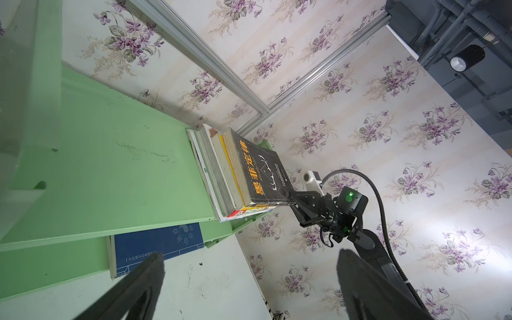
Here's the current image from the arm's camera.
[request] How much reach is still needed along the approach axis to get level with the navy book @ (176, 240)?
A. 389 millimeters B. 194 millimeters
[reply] B.
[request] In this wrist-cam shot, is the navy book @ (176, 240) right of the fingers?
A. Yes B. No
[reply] B.
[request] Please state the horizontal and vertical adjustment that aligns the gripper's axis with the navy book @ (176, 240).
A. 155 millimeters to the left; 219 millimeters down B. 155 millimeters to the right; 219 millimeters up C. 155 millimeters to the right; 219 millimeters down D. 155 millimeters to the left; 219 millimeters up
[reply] A.
